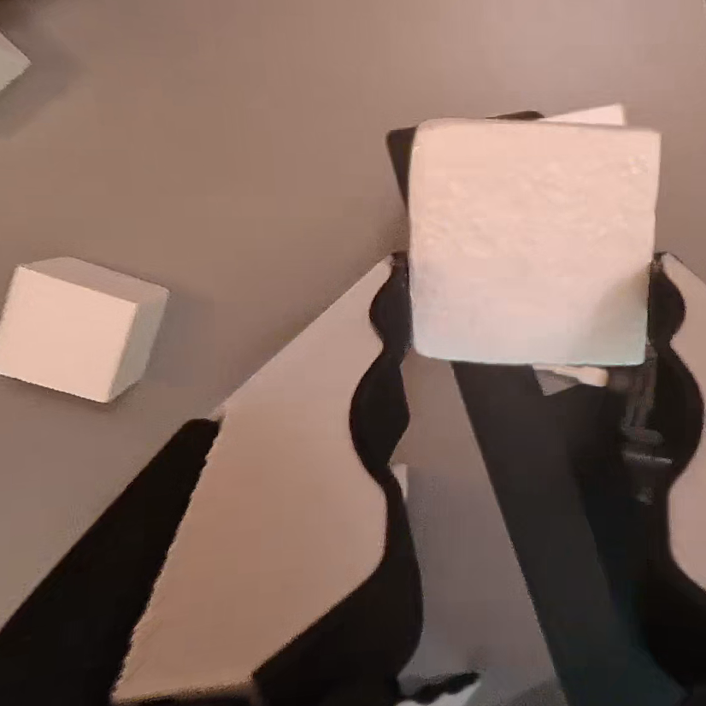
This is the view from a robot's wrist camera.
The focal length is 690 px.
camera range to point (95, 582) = 80 mm.
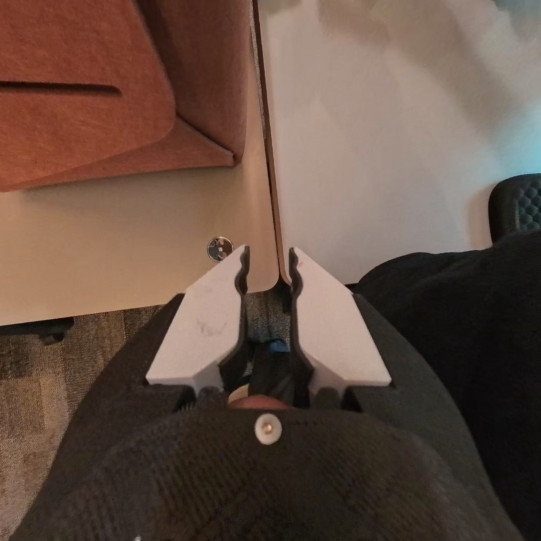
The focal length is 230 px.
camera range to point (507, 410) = 103 mm.
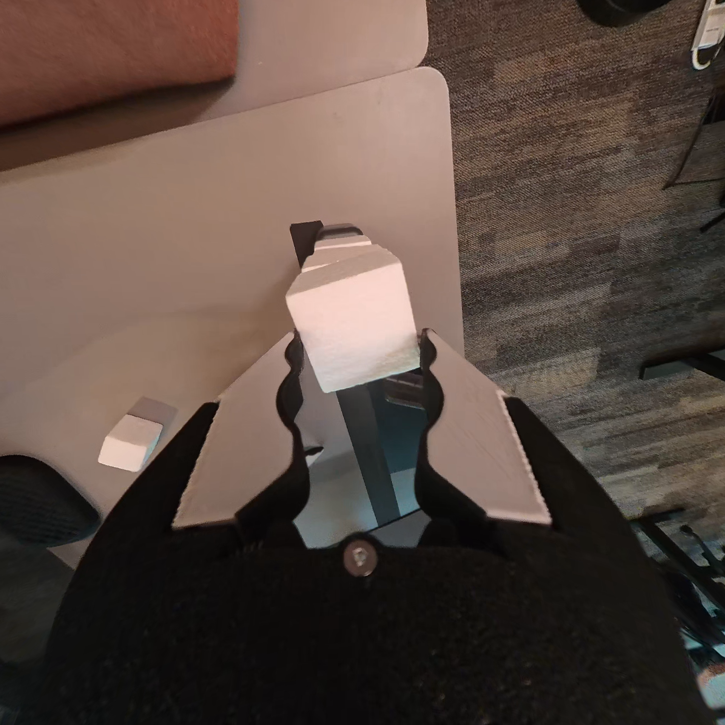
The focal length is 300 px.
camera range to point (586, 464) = 1783 mm.
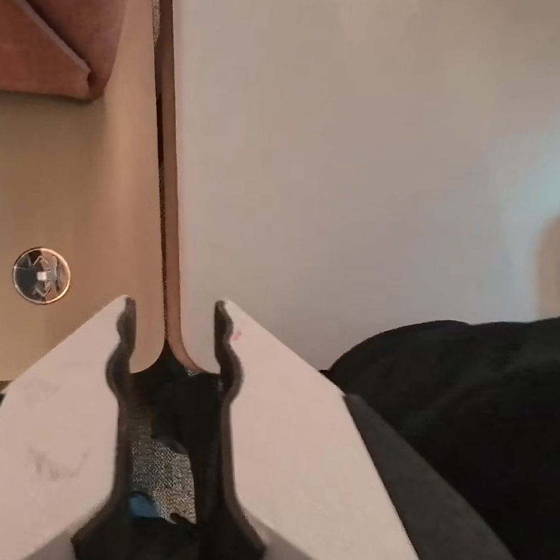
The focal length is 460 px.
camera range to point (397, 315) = 330 mm.
